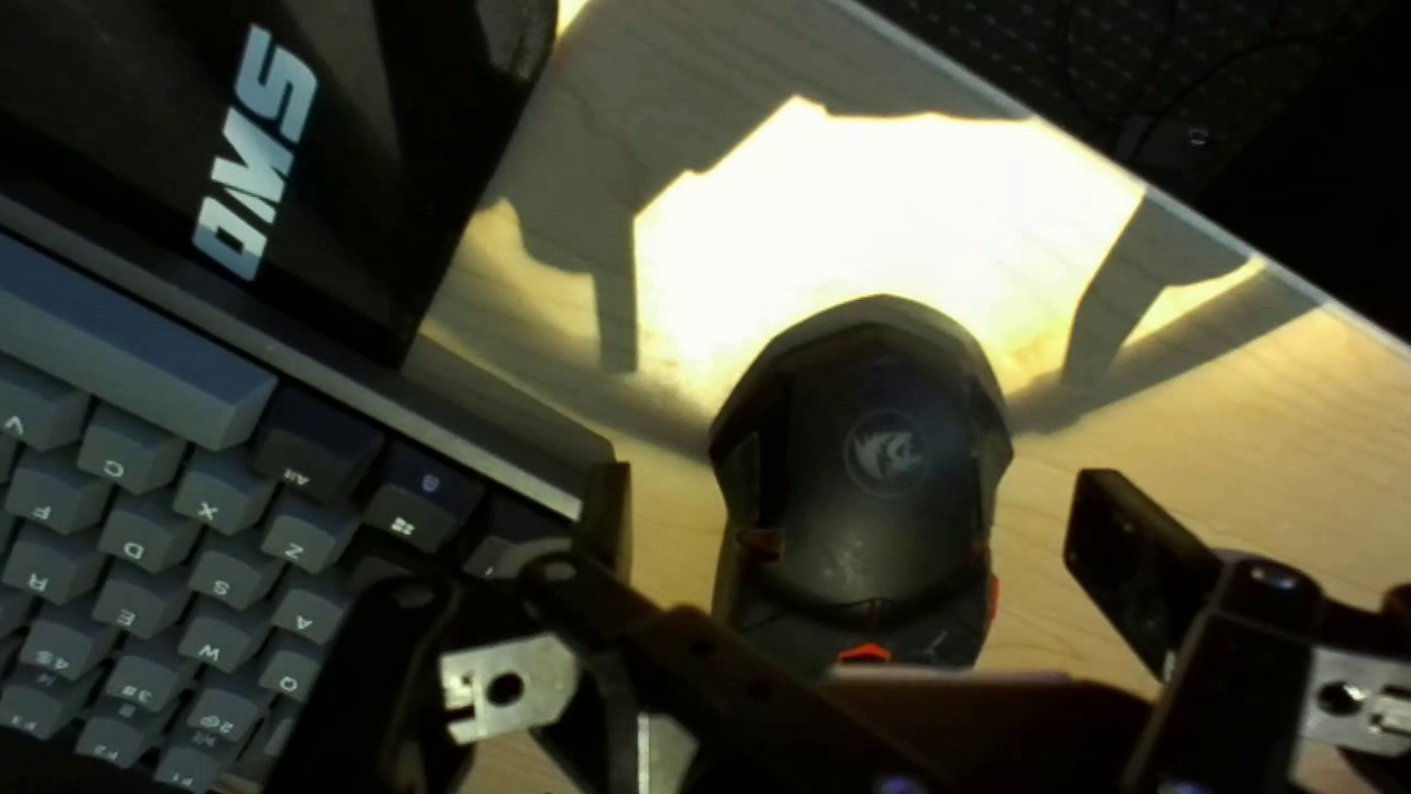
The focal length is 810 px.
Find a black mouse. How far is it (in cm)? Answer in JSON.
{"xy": [882, 441], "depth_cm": 16.3}
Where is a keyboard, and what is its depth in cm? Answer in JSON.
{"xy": [164, 529], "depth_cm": 17.3}
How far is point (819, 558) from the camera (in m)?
0.167
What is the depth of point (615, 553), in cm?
12.6
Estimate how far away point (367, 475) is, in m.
0.176
